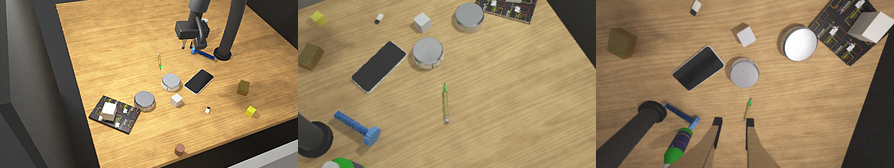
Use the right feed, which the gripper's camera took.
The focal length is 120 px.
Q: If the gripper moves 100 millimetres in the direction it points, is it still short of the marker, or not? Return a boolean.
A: true
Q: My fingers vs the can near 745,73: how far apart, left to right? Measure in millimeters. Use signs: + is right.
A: 5
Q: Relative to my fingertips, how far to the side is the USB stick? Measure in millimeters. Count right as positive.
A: -113
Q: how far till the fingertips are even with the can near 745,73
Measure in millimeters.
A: 225
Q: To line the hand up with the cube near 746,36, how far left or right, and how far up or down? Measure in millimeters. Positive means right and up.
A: [9, 45]
